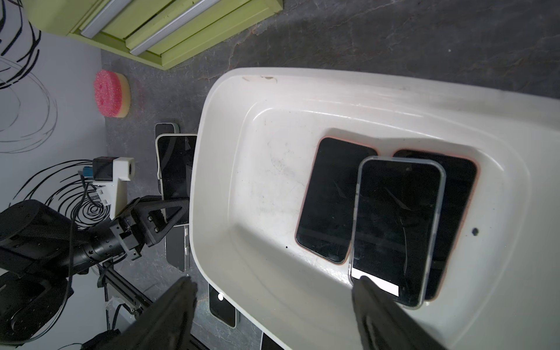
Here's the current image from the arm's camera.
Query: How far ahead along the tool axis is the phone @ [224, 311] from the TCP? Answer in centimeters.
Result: 16.5 centimeters.
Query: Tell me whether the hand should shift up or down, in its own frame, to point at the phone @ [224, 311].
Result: Down.
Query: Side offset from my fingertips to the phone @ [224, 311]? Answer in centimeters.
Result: Left 9.8 centimeters.
